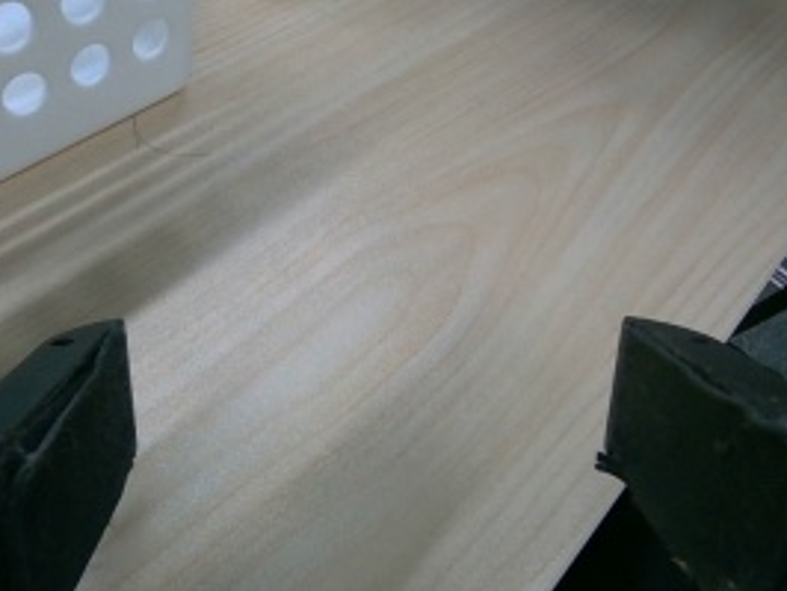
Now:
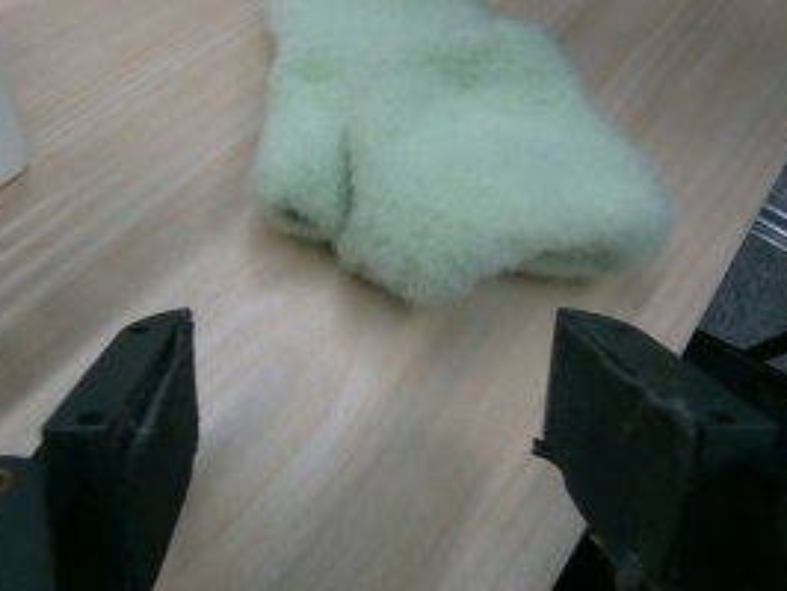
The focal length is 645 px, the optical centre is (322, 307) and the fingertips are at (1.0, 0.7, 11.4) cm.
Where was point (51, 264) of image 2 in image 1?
[204, 172]
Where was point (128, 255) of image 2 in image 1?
[271, 174]
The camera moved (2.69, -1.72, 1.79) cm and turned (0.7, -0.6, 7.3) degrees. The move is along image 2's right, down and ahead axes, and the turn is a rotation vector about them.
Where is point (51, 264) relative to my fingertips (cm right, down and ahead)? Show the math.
Same point in image 1: (204, 172)
Lens distortion: small
Without the rotation = (204, 172) rotated by (-0.7, 0.6, -7.3) degrees = (196, 196)
Parallax in x = 196 − 51 = 145 px
Pixels from centre = 196 − 322 = -126 px
Depth = (focal length × move right − pixels from centre × move ahead) ÷ parallax = (645 × 2.69 − (-126) × 1.79) ÷ 145 = (1735.05 − (-225.54)) ÷ 145 = 1960.59 ÷ 145 = 13.5 cm
Right of the camera = (x − centre x) × depth ÷ focal length = (51 − 322) × 13.5 ÷ 645 = -5.7 cm
Down from the camera = (y − centre y) × depth ÷ focal length = (264 − 307) × 13.5 ÷ 645 = -0.9 cm
Offset = (right, down, depth) − fingertips = (-5.7, -0.9, 13.5) − (1.0, 0.7, 11.4) = (-6.7, -1.6, 2.1) cm
Is that point where the fingertips would close? no
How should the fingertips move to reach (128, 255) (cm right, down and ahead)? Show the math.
Same point in image 1: (271, 174)
Lens distortion: small
Without the rotation = (271, 174) rotated by (-0.7, 0.6, -7.3) degrees = (262, 189)
Parallax in x = 262 − 128 = 134 px
Pixels from centre = 262 − 322 = -60 px
Depth = (focal length × move right − pixels from centre × move ahead) ÷ parallax = (645 × 2.69 − (-60) × 1.79) ÷ 134 = (1735.05 − (-107.4)) ÷ 134 = 1842.45 ÷ 134 = 13.7 cm
Right of the camera = (x − centre x) × depth ÷ focal length = (128 − 322) × 13.7 ÷ 645 = -4.1 cm
Down from the camera = (y − centre y) × depth ÷ focal length = (255 − 307) × 13.7 ÷ 645 = -1.1 cm
Offset = (right, down, depth) − fingertips = (-4.1, -1.1, 13.7) − (1.0, 0.7, 11.4) = (-5.1, -1.8, 2.3) cm
Is that point where the fingertips would close? no
